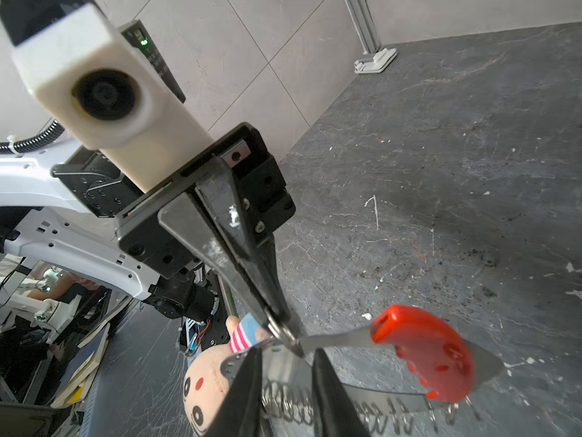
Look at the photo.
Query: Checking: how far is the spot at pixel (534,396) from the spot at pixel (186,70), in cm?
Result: 77.8 cm.
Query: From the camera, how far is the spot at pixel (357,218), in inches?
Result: 16.9 in.
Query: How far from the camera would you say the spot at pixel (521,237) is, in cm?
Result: 27.7 cm.
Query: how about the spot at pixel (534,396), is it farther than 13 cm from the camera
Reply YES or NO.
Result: YES.
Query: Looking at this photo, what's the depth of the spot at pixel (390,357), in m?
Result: 0.289 m.
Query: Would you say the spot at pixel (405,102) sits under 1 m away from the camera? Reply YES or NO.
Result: YES.
